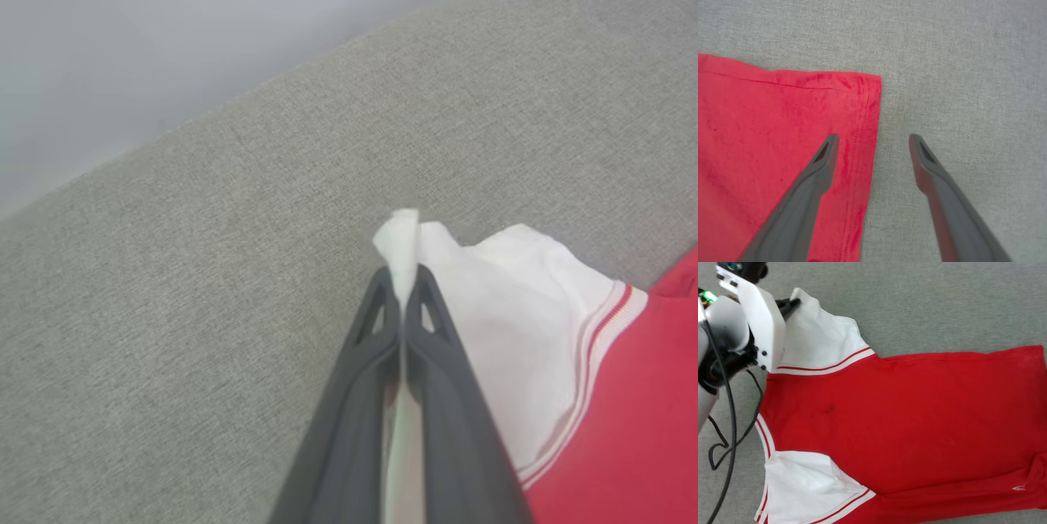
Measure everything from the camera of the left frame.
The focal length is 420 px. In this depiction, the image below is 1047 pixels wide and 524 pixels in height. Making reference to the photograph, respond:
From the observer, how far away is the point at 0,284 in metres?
0.24

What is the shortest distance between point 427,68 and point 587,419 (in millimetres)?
221

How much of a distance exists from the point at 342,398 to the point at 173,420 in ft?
0.50

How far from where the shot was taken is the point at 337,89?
0.858 feet

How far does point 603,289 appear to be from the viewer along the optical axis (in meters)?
0.18

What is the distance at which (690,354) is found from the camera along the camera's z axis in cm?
17.6

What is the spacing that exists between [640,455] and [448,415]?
162mm

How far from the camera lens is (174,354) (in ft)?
0.68

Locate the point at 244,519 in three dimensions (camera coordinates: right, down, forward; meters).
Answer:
(-0.042, 0.104, 0.179)

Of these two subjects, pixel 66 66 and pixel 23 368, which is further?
pixel 66 66

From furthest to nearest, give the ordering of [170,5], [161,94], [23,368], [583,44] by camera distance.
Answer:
[161,94]
[170,5]
[583,44]
[23,368]

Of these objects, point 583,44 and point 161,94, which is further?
point 161,94

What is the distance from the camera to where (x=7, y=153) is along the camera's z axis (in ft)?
1.28

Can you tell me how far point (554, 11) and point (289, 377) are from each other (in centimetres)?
29.5

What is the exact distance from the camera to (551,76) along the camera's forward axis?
0.798ft

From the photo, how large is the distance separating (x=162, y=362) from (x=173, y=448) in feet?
0.13

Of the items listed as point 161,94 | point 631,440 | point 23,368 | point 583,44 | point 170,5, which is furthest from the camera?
point 161,94

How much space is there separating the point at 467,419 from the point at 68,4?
0.40 m

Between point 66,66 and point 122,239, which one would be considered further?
point 66,66

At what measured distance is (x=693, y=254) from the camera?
192 millimetres

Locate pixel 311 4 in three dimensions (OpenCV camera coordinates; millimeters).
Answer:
(-36, -254, 414)

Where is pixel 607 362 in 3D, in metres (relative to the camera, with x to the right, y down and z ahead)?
(0.119, 0.047, 0.178)

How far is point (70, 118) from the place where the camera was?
15.52 inches
